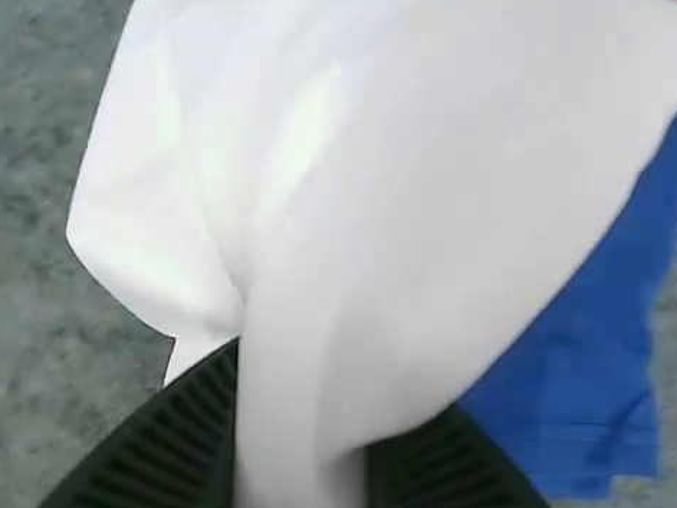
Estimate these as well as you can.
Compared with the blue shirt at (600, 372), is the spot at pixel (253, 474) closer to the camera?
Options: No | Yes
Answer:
Yes
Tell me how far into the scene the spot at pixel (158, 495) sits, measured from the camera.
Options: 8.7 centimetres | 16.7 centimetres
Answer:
8.7 centimetres
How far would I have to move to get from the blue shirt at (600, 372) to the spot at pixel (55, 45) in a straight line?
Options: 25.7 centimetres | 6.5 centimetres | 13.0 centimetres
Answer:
25.7 centimetres
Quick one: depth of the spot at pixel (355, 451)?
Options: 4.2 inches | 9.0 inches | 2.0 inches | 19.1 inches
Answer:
4.2 inches
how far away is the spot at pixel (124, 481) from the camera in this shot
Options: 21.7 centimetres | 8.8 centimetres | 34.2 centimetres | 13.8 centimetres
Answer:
8.8 centimetres
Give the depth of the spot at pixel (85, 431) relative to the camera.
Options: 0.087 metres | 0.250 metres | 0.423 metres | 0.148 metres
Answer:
0.250 metres
